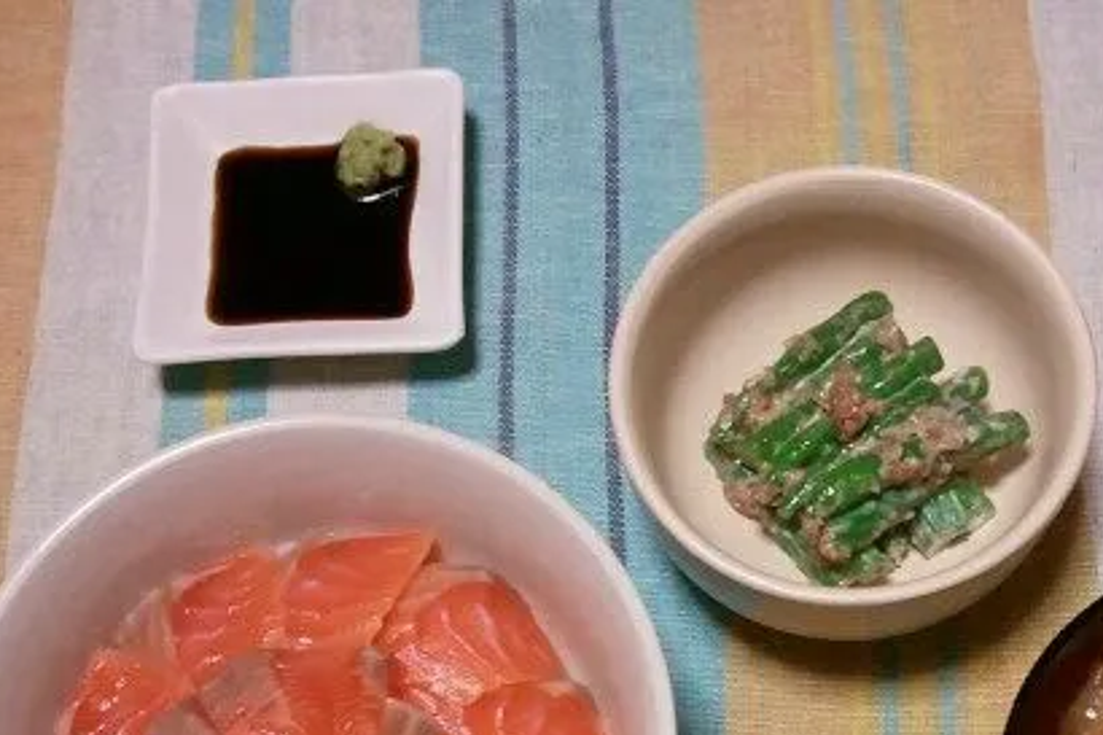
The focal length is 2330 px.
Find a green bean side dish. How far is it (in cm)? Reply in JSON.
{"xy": [859, 445], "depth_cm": 55.6}
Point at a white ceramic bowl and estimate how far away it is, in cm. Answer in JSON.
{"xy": [173, 542], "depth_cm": 50.8}
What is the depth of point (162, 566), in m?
0.511
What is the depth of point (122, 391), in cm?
59.9
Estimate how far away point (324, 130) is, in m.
0.612
